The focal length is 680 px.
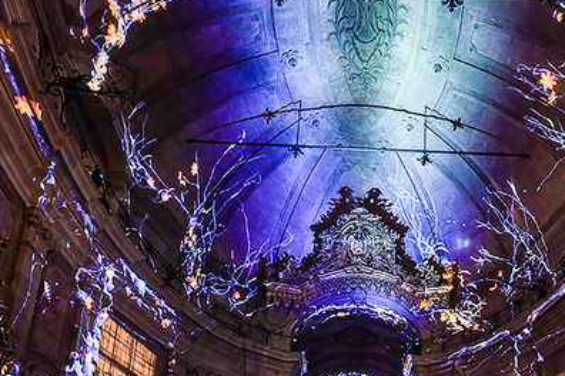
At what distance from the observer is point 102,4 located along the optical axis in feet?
44.2

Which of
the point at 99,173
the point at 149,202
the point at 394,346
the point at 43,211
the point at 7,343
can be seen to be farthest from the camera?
the point at 394,346

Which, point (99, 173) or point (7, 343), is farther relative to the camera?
point (99, 173)

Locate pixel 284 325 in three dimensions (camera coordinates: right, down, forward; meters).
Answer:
(0.08, 4.31, 21.07)

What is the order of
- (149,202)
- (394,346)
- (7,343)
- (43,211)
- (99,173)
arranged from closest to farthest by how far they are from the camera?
(7,343), (43,211), (99,173), (149,202), (394,346)

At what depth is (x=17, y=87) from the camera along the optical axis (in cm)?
1097

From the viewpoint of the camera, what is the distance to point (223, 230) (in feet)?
65.1

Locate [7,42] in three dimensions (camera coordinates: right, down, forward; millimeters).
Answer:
(-3859, -2040, 10486)

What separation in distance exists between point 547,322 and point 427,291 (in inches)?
206

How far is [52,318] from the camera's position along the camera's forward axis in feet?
40.4

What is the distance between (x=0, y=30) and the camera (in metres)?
10.3

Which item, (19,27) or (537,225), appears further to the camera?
(537,225)

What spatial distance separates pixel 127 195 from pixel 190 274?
11.7 ft

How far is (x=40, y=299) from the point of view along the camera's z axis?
39.2 feet

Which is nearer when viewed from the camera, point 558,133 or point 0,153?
point 0,153

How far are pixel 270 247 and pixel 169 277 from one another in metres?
5.10

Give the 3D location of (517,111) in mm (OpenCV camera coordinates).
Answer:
(5737, -1872, 16320)

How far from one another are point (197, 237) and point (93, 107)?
5.42 meters

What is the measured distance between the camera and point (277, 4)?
15989mm

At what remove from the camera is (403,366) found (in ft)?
80.0

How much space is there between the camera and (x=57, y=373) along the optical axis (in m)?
12.3

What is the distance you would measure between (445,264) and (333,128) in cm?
544

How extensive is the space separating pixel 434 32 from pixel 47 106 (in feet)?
29.6
